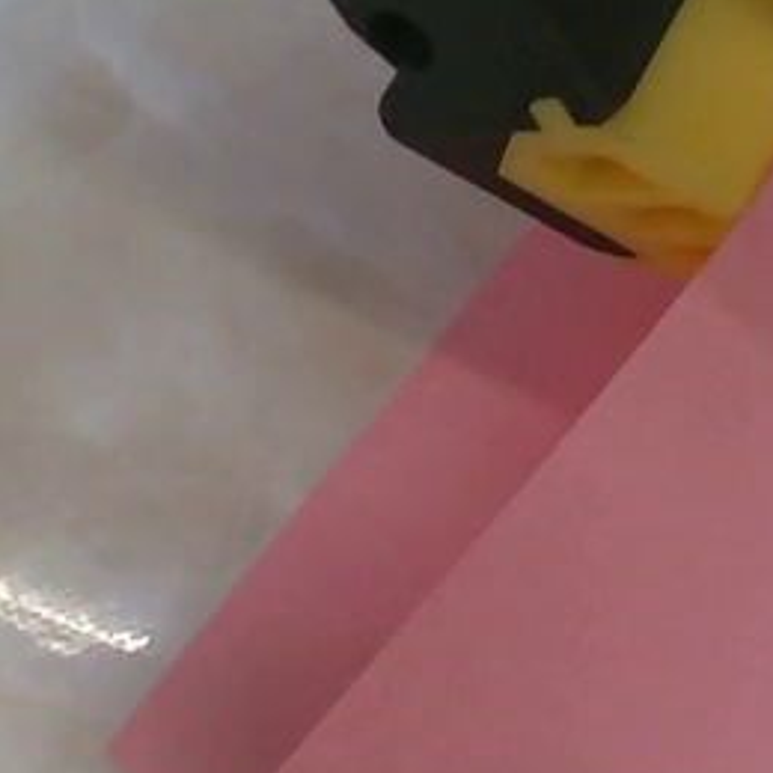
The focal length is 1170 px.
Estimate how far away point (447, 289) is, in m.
0.155
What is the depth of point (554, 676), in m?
0.145
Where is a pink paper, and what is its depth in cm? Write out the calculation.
Position in the image: (557, 319)
Edges: (333, 469), (450, 566)
Size in pixels = √((450 − 333)² + (566 − 469)²) = 152 px
Physical size ≈ 1.9 cm
Depth = focal length × physical size ÷ size in pixels = 1170 × 1.9 ÷ 152 = 14.6 cm
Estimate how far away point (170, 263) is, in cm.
14.8
